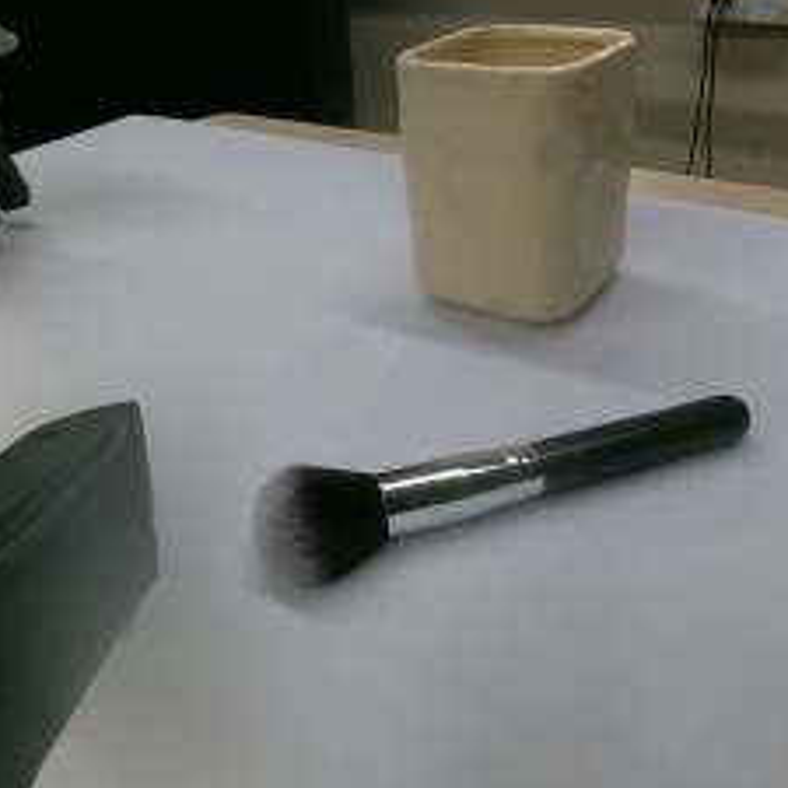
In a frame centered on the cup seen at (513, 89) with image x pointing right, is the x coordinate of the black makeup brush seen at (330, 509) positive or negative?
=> negative
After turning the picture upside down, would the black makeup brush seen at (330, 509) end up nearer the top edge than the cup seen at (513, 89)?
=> yes
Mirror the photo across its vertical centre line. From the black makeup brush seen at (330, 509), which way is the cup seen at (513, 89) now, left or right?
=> left
